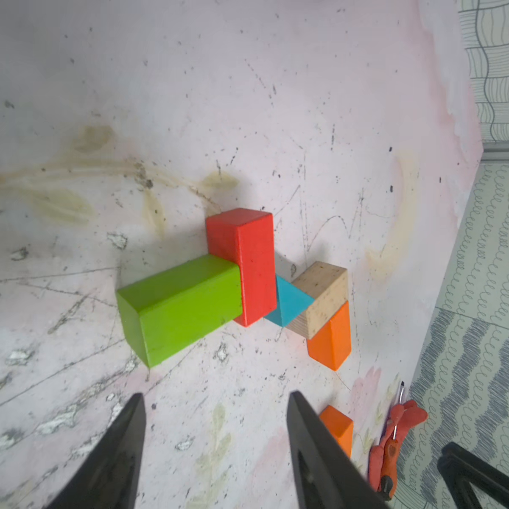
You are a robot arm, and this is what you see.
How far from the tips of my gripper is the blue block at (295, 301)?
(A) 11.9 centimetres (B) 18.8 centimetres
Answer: A
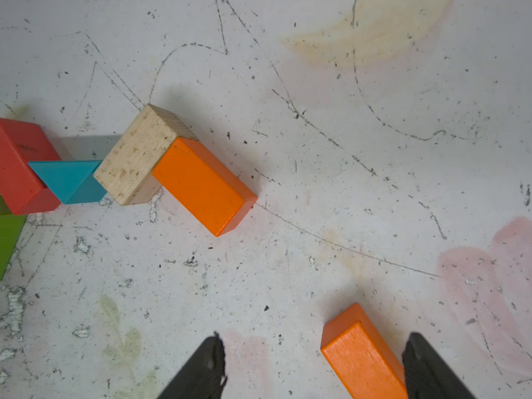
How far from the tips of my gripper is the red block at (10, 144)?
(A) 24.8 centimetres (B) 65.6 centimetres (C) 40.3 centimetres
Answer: A
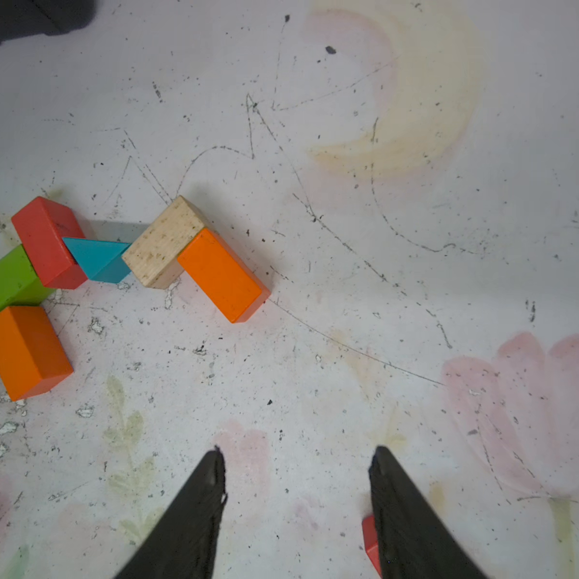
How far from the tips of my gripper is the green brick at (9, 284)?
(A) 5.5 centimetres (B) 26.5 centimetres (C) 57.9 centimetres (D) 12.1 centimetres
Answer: B
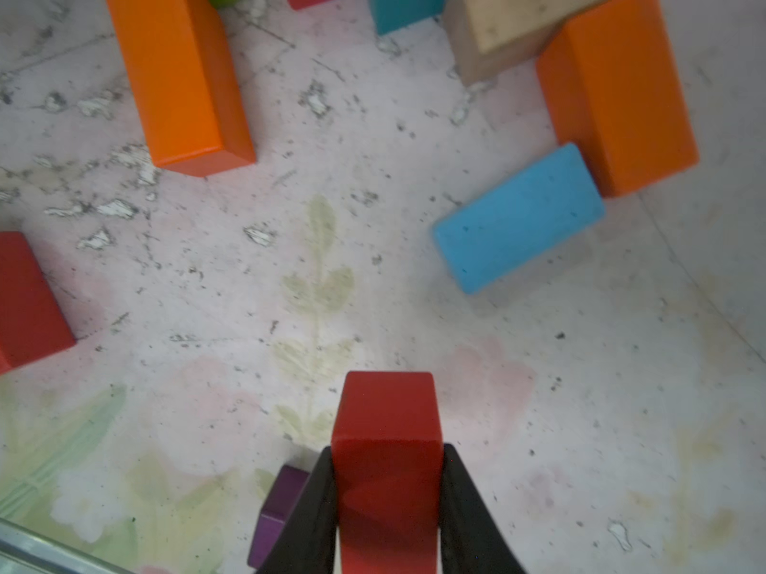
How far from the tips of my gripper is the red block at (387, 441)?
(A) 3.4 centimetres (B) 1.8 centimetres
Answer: B
